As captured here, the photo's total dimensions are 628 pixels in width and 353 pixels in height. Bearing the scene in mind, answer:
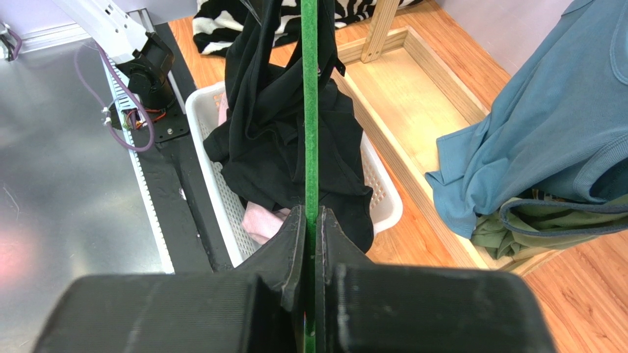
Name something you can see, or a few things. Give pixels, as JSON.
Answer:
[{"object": "green hanger", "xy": [310, 111]}]

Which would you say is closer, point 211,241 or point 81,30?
point 211,241

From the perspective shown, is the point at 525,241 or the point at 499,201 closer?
the point at 525,241

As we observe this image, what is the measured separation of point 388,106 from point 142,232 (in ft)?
1.80

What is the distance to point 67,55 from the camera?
705mm

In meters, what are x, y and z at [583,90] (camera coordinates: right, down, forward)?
(0.321, -0.100, 0.367)

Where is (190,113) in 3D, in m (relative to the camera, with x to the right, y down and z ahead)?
(-0.201, -0.105, 0.530)

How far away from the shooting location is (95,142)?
1.995 feet

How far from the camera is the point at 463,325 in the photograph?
0.03 meters

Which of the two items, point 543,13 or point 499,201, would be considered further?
point 543,13

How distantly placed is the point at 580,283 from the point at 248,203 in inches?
23.60

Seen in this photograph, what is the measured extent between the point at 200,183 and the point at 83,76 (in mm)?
383

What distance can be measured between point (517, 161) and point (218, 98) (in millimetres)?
499

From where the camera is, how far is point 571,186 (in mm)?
348

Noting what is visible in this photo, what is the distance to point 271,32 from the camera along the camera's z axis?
32.1 centimetres

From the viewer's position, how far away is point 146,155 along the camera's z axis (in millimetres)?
599

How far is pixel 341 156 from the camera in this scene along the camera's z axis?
1.599 feet

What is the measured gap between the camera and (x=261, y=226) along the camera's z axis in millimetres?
484
